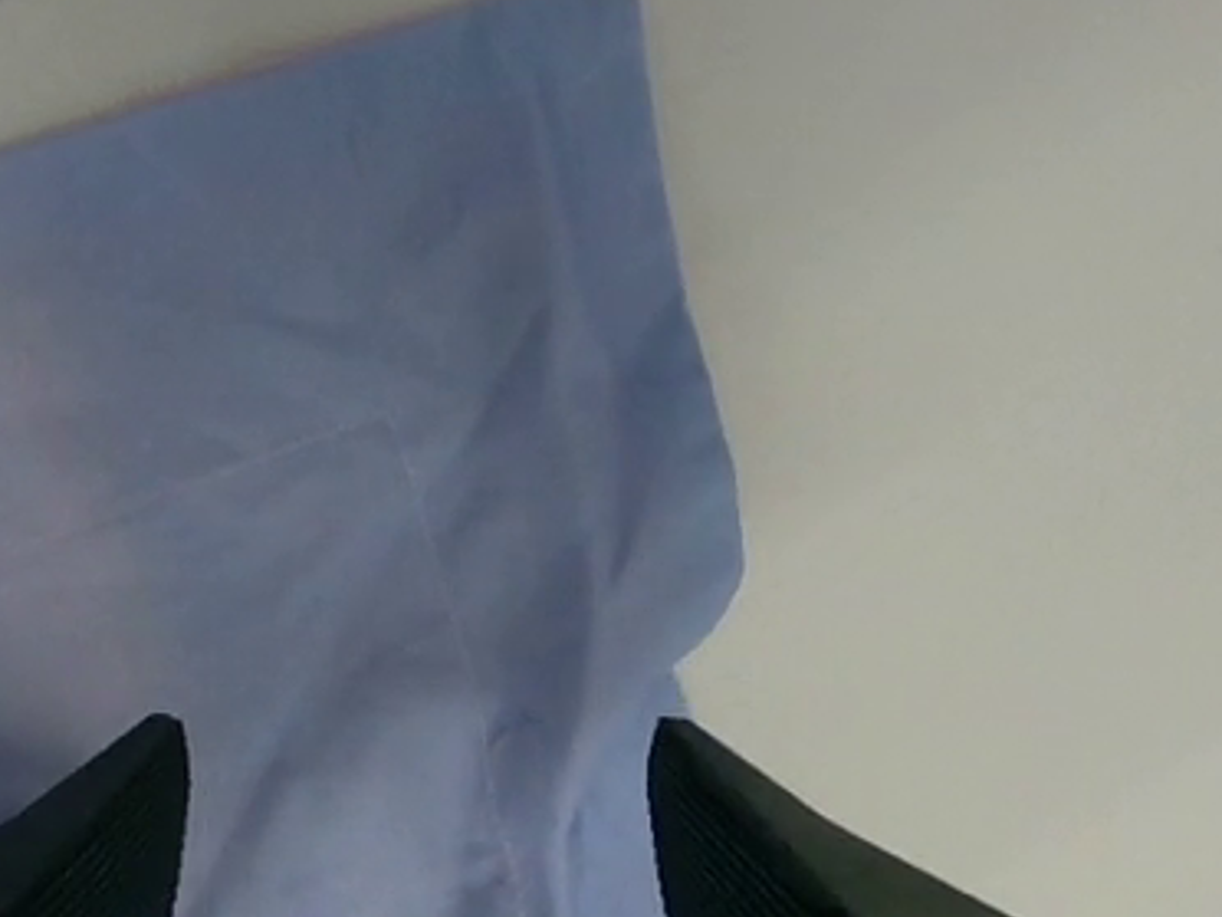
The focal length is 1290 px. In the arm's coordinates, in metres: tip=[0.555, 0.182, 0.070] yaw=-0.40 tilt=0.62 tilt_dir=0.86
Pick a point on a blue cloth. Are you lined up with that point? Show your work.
Blue cloth: at (267, 405)
Spot straight below the gripper: (351, 619)
Offset right in the image ≈ -0.011 m
Offset up in the image ≈ 0.032 m
Image right, in the arm's axes = (cos(yaw), sin(yaw)) = (cos(-0.40), sin(-0.40)) = (0.921, -0.389)
Image up, in the arm's axes = (-sin(yaw), cos(yaw)) = (0.389, 0.921)
Move = offset right · image right + offset up · image up = -0.011 · (0.921, -0.389) + 0.032 · (0.389, 0.921) = (0.002, 0.034) m
Goal = tip + move = (0.555, 0.182) + (0.002, 0.034) = (0.557, 0.216) m
Length of the move = √(0.002² + 0.034²) = 0.034 m
Lined up (within 0.02 m)? 0.034 ≥ 0.02, so no
